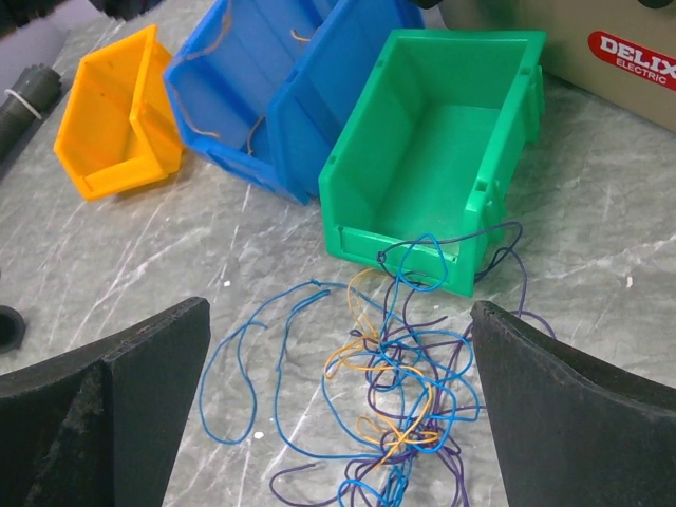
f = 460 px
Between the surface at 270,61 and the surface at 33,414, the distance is 19 in.
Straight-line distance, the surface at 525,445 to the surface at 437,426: 9 in.
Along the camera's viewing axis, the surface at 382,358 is 13 in out.
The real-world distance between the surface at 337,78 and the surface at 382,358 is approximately 9 in.
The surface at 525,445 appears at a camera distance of 4 in.
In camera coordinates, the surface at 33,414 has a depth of 3 in.
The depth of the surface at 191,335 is 5 in.
